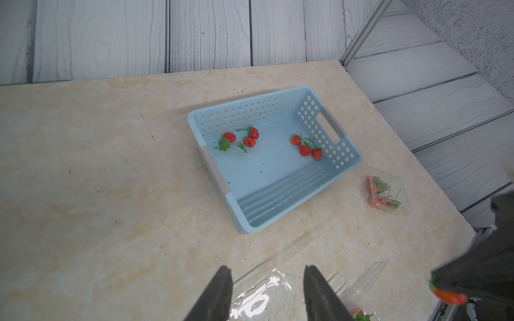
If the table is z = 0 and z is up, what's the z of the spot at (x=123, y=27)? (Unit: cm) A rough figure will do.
Its height is 8 cm.
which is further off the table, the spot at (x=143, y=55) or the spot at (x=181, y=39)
The spot at (x=181, y=39) is higher.
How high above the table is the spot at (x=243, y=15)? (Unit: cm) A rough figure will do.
Its height is 11 cm.
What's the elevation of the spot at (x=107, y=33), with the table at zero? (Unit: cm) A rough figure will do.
It's 7 cm up.
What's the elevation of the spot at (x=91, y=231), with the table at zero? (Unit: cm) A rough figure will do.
Its height is 0 cm.
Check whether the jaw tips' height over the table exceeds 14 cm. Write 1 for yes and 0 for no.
1
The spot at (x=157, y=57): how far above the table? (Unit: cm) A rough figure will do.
Its height is 3 cm.
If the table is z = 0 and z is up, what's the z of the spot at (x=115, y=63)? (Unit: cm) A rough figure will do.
Its height is 2 cm.
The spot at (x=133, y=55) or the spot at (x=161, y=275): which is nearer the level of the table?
It's the spot at (x=161, y=275).
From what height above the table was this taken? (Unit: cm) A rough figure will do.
The camera is at 32 cm.
